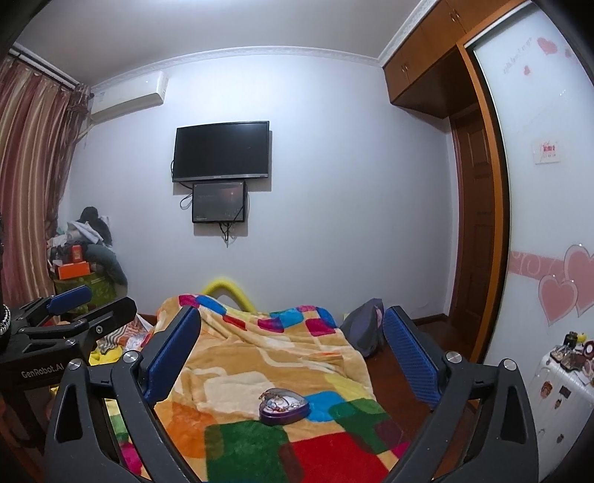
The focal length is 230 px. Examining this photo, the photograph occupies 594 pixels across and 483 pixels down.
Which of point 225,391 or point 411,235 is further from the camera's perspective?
point 411,235

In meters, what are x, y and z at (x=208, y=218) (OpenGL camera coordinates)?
(-0.573, 0.192, -1.548)

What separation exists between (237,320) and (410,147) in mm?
1899

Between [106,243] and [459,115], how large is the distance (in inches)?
131.38

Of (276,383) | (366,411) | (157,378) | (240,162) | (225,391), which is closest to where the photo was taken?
(157,378)

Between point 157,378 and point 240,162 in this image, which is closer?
point 157,378

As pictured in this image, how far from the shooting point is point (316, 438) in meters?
0.297

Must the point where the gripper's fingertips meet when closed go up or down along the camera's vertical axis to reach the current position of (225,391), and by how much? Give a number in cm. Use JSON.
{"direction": "down", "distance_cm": 30.8}

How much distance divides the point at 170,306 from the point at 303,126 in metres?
1.524

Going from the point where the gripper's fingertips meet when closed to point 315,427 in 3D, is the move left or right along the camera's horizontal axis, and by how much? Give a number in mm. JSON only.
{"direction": "right", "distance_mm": 49}

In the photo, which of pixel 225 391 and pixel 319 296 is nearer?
pixel 225 391

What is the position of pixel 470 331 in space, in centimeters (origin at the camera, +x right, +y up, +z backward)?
(159.0, -75.4, -143.1)

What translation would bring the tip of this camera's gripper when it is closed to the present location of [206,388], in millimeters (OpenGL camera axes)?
(-197, -302, -312)

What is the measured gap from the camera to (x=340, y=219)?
1.694 m

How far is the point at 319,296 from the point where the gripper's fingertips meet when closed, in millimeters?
1669

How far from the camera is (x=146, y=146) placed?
4.966 feet

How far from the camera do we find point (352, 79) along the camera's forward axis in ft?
5.183

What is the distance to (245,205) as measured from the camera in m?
1.569

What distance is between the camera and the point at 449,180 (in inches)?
68.60

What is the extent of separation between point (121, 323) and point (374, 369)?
156.9cm

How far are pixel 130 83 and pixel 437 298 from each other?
352.5cm

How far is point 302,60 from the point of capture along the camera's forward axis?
60.24 inches

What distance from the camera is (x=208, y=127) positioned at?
58.10 inches

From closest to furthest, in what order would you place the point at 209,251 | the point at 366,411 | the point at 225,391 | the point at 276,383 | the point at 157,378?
1. the point at 157,378
2. the point at 366,411
3. the point at 225,391
4. the point at 276,383
5. the point at 209,251

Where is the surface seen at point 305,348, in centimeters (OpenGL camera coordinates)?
(6.1, -38.0, -79.1)

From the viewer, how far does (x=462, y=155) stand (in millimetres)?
1536

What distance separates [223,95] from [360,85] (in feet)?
3.883
